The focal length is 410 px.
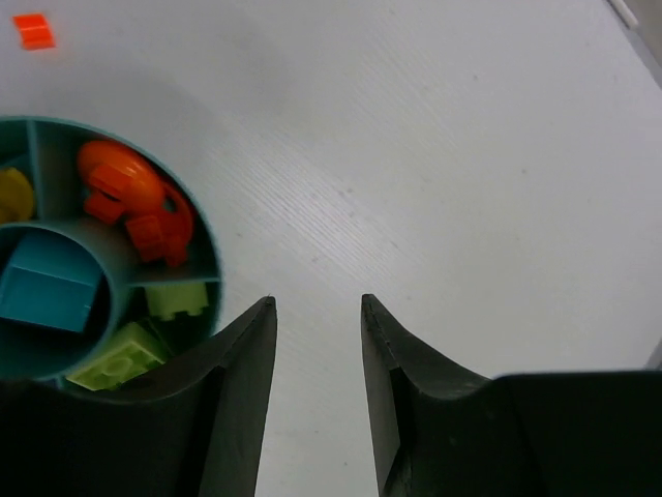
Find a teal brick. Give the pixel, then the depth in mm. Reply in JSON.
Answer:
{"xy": [46, 285], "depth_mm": 164}

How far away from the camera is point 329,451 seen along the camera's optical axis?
33.1 cm

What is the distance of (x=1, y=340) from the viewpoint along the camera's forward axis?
166 mm

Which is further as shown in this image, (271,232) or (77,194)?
(271,232)

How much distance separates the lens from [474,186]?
0.346 meters

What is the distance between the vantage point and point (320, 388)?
12.71 inches

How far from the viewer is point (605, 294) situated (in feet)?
1.336

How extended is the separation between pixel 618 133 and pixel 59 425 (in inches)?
18.94

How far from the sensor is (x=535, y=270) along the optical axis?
0.376 m

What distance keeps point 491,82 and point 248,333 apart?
1.072ft

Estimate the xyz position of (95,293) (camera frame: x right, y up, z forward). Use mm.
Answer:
(-99, -18, 170)

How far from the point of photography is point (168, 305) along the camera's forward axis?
22.2cm

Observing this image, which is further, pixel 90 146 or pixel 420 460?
pixel 90 146

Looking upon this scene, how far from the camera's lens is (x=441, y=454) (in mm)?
53

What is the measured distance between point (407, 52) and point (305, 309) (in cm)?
21.3

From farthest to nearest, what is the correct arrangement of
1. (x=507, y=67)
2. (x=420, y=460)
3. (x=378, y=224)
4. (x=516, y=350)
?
(x=516, y=350)
(x=507, y=67)
(x=378, y=224)
(x=420, y=460)

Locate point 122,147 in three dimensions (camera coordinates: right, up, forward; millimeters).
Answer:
(-105, 52, 202)

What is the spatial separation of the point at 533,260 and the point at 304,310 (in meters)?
0.218
